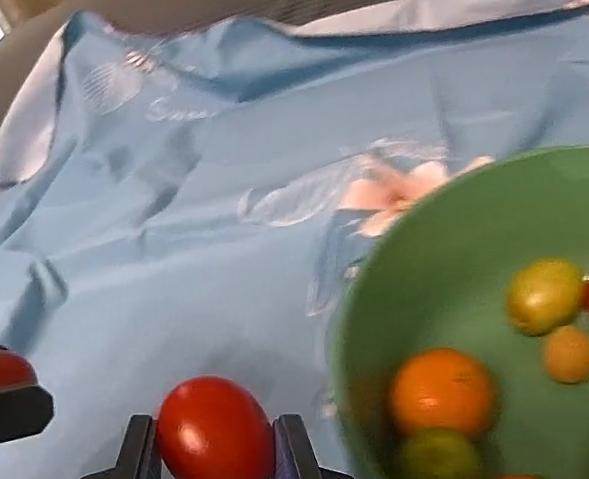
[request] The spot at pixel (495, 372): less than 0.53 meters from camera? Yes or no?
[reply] Yes.
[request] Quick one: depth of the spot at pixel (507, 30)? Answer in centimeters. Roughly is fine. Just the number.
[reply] 52
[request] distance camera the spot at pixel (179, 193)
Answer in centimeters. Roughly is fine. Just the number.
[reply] 46
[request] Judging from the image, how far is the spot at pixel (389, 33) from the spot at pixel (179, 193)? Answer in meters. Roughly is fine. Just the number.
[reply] 0.30
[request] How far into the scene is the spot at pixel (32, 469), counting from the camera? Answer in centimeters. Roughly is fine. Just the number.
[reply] 28
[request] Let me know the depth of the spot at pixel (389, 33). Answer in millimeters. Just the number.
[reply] 560
